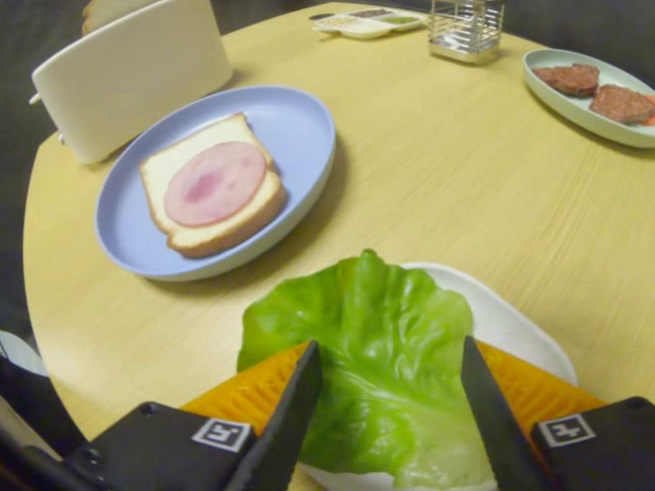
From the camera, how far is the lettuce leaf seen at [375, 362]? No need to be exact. 6 in
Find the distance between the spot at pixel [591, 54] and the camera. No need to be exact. 13 in
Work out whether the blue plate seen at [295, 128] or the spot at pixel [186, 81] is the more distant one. the spot at pixel [186, 81]
